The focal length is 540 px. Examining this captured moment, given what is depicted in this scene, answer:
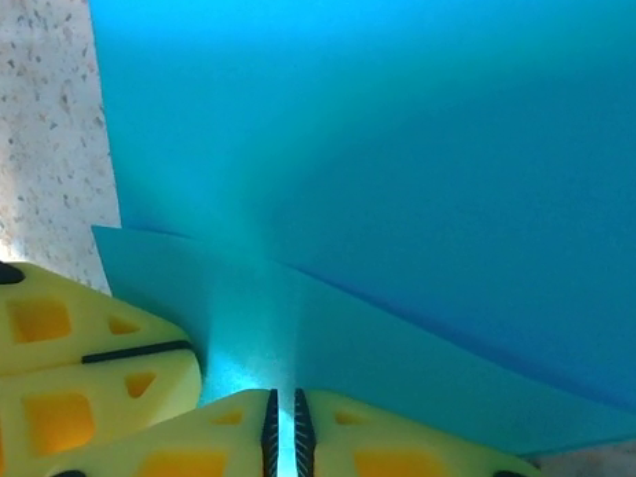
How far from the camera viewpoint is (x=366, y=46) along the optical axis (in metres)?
0.07

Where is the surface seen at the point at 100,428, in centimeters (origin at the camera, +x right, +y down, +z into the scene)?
(-3.5, 3.0, 8.4)

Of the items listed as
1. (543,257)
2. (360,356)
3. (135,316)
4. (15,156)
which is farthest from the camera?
(15,156)

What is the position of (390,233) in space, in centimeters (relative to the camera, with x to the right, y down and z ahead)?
(1.0, -0.1, 7.4)

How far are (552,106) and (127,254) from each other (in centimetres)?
8.9

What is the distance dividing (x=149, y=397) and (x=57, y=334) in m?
0.03

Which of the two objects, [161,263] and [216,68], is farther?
[161,263]

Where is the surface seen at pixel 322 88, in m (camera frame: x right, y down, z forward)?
(0.001, -0.021, 0.074)

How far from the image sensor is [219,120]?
0.09 m

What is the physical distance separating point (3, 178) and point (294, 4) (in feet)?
0.37

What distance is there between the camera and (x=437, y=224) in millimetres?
70

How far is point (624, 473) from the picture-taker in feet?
0.22

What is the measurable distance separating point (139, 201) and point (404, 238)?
0.06 meters

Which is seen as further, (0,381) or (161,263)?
(161,263)

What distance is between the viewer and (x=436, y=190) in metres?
0.07

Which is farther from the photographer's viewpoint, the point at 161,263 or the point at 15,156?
the point at 15,156

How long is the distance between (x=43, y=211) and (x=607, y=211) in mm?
127

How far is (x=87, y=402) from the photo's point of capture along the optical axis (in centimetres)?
8.7

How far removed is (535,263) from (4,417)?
0.08 meters

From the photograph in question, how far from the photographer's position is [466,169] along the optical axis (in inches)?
2.60

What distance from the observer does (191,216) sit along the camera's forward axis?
9.9 centimetres

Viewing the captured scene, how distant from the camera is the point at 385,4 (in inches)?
2.57

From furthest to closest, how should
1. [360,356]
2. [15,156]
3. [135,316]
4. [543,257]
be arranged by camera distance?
[15,156]
[135,316]
[360,356]
[543,257]
